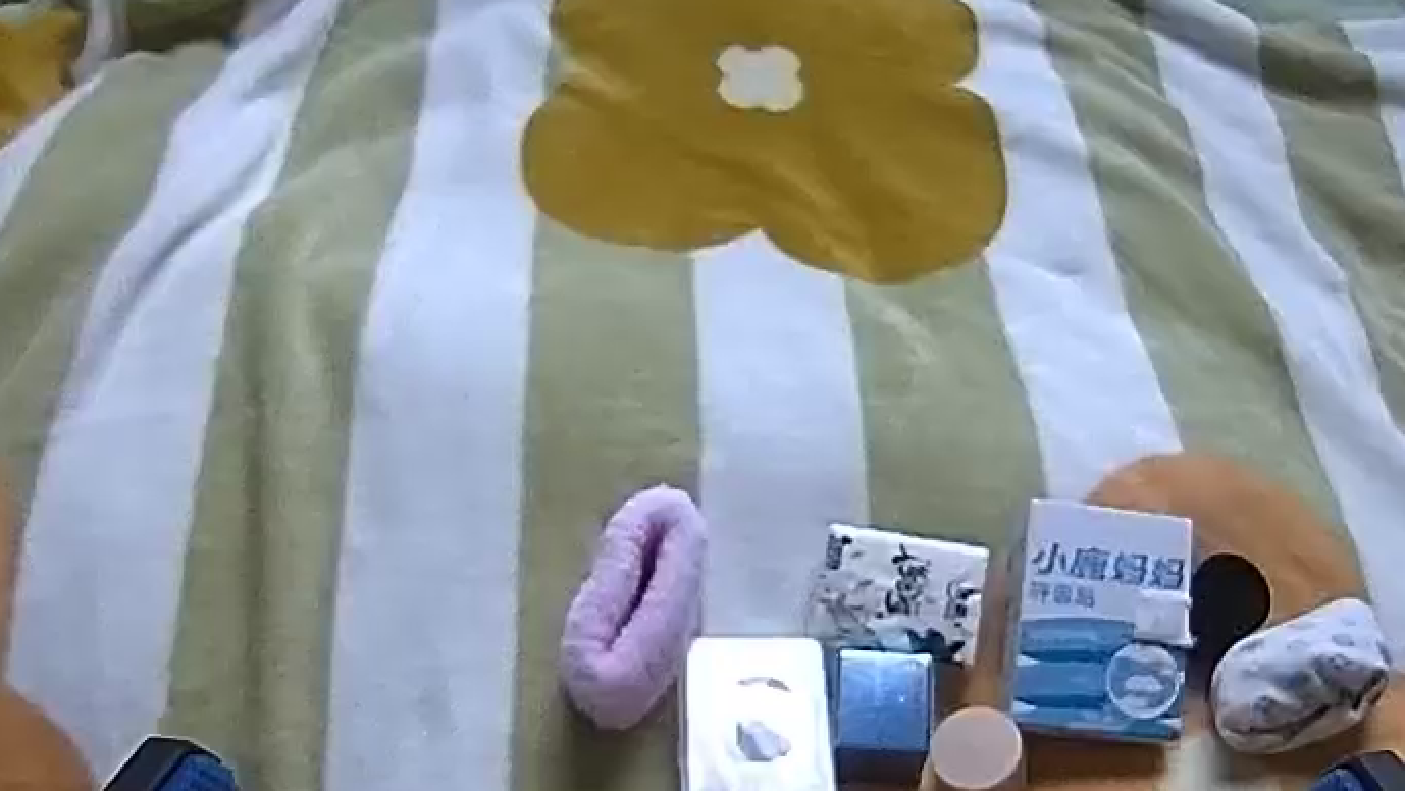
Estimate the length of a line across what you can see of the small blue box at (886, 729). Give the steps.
Actual span ~ 5.1 cm
Opposite edges: (884, 650), (888, 784)
Span in pixels = sqrt((888 - 884)**2 + (784 - 650)**2) = 134 px
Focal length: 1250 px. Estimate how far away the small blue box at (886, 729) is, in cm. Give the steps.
Depth = focal length * actual span / span in pixels = 1250 * 5.1 / 134 = 47.6 cm
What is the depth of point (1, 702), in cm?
41.1
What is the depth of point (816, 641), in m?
0.482
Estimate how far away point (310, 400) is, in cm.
50.3
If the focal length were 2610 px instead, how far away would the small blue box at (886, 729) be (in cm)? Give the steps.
Depth = focal length * actual span / span in pixels = 2610 * 5.1 / 134 = 99.3 cm
